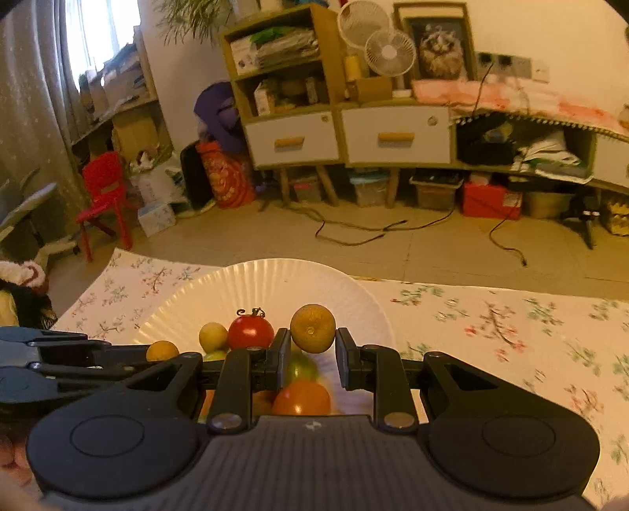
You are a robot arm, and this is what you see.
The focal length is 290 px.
At what distance from the camera does the spot at [508, 224] appear?
(A) 395cm
(B) 38cm
(C) 181cm
(D) 83cm
Answer: (D)
At what distance from the camera does the spot at [344, 133] appear?
(A) 15cm
(B) 27cm
(C) 91cm
(D) 50cm
Answer: (C)
At what distance from the camera does the spot at [369, 103] appear?
(A) 144cm
(B) 82cm
Answer: (B)
At what distance from the camera does the plate at [267, 283] appear?
(A) 26cm
(B) 13cm
Answer: (A)
At what distance from the camera does the red chair at [104, 197] appear?
(A) 217cm
(B) 128cm
Answer: (B)
At what distance from the camera does the small yellow-brown round fruit at [313, 328] appear?
(A) 3cm
(B) 29cm
(C) 7cm
(D) 14cm
Answer: (D)
